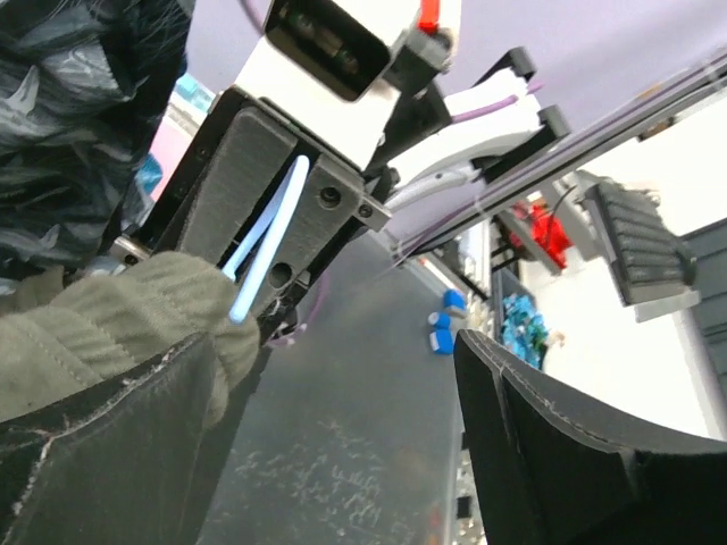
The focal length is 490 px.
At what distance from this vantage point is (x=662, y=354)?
2.257 meters

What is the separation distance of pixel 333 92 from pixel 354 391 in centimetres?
55.1

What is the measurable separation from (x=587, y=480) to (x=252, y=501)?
513 mm

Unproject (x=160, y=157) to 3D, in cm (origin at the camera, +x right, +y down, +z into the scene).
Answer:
(-25.1, -14.3, 60.7)

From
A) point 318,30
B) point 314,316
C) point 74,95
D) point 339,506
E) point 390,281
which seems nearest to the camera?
point 318,30

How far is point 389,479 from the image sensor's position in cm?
65.9

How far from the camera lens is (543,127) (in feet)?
1.389

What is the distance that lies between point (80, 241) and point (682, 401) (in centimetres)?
237.9

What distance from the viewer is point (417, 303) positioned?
2.881ft

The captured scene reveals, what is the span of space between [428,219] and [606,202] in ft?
1.075

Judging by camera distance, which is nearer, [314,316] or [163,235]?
[163,235]

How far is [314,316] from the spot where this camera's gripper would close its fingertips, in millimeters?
540

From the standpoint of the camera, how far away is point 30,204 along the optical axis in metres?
0.382

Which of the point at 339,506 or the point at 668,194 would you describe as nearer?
the point at 339,506

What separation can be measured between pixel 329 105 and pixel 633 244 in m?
0.535

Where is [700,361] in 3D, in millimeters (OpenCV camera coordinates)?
(1462, 388, 2112)

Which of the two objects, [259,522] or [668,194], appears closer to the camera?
[259,522]

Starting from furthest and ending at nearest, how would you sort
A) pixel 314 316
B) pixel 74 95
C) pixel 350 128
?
1. pixel 314 316
2. pixel 74 95
3. pixel 350 128

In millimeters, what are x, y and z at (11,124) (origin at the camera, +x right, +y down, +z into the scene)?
(-188, -79, 260)

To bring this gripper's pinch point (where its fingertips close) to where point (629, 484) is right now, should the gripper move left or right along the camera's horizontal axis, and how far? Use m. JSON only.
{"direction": "right", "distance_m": 0.038}

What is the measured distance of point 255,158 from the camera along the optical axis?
0.543ft

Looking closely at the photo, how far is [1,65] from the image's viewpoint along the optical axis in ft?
0.808

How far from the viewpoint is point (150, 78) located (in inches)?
11.26

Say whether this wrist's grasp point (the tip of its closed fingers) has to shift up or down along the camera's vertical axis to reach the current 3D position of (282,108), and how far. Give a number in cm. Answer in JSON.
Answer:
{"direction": "up", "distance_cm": 8.1}

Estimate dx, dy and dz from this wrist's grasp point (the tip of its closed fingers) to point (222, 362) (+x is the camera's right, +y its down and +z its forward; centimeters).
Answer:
(-3.9, 0.9, 1.3)

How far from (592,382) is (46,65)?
8.728 feet

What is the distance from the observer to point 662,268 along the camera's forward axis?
688 mm
